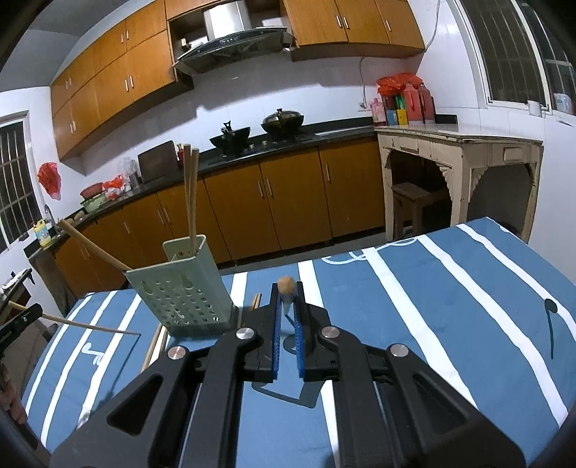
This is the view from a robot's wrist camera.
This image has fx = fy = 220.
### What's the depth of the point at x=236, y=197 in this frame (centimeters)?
140.9 centimeters, roughly.

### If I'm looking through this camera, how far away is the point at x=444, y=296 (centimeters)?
The depth is 26.9 centimeters.

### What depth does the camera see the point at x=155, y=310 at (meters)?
About 0.286 meters.

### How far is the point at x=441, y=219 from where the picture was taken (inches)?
Around 44.6 inches.

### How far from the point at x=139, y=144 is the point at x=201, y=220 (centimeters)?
The distance is about 116.0 centimeters.

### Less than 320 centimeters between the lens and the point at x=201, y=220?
yes

